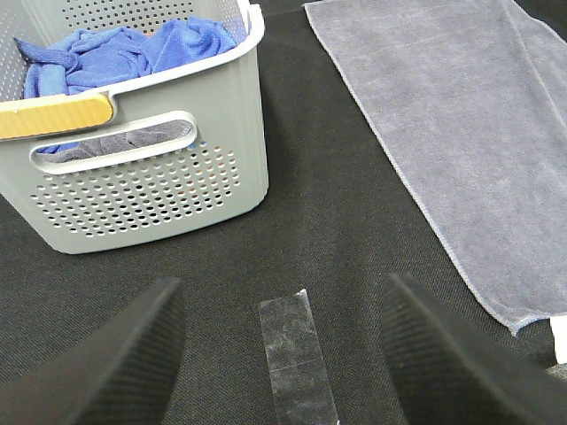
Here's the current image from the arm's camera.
What's the distance to pixel (x=283, y=233) from the camera position? Tell me briefly.
The depth is 0.440 m.
Pick the farther one: pixel (x=48, y=221) or pixel (x=398, y=191). Tell me briefly.
I think pixel (x=398, y=191).
How far is it from pixel (x=153, y=112) over to pixel (x=529, y=370)? Tell me briefly.
Best guess: 0.290 m.
Give me the range from the camera to pixel (x=153, y=112). Tell me briefly.
0.316 m, roughly.
Let me know whether pixel (x=359, y=328) is farther from the camera than 0.2 m.
yep
Please tell me the depth of pixel (x=529, y=370) as seen from the camera. Tell me briefly.
I'd say 0.075 m.
What distance separates pixel (x=439, y=162) from the camera? Tell me briefly.
It's 0.486 m away.
how far away is pixel (x=359, y=328) from pixel (x=439, y=162)
Tell me briefly.
About 0.218 m, straight-line.
